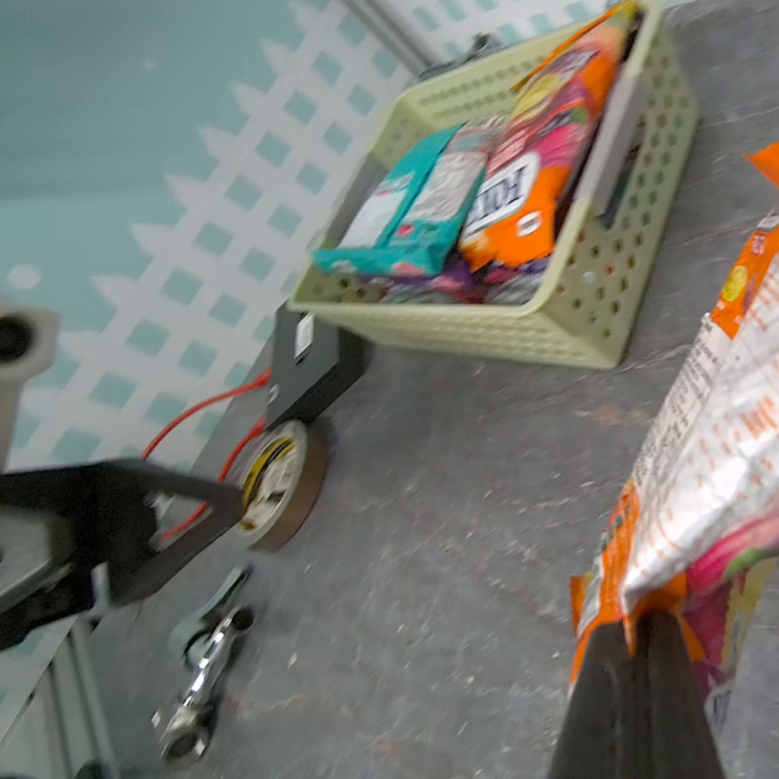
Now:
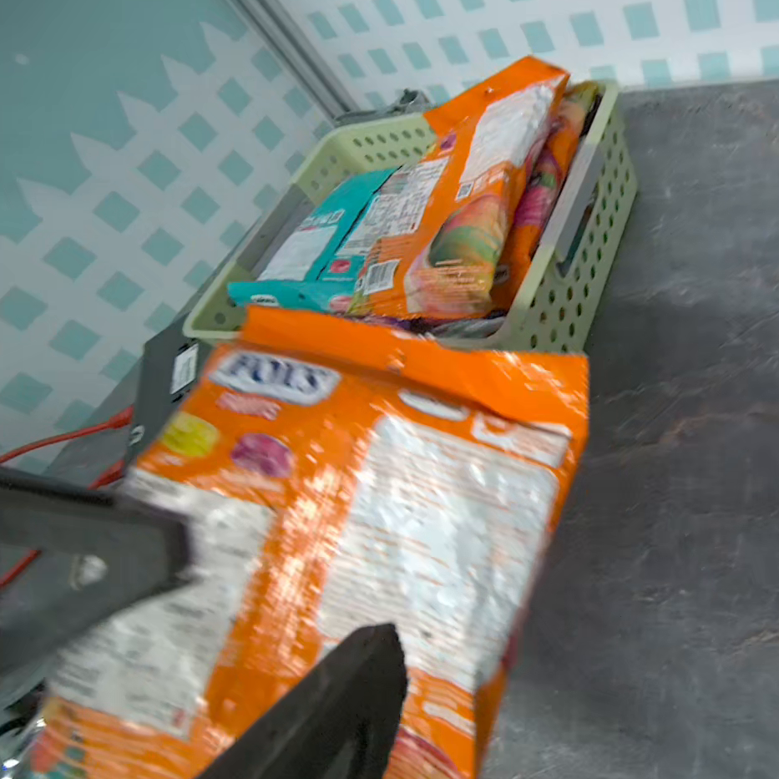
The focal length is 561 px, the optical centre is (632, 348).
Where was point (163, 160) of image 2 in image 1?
[275, 139]
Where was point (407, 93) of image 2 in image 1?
[479, 38]
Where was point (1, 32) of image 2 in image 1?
[129, 42]
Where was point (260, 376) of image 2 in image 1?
moved
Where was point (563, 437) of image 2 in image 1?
moved
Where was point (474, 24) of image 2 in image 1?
out of view
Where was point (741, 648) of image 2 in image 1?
out of view
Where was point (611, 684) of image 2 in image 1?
hidden
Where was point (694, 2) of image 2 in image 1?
out of view
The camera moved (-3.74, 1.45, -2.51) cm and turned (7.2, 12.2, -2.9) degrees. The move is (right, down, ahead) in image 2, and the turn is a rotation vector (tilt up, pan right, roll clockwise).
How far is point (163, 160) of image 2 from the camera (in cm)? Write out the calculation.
In image 1: (275, 139)
Lens distortion: small, but non-square pixels can throw off triangulation
Depth by eye ≈ 62.1 cm
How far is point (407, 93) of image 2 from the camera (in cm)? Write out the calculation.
In image 1: (479, 38)
Lens distortion: small, but non-square pixels can throw off triangulation
Depth by eye ≈ 70.7 cm
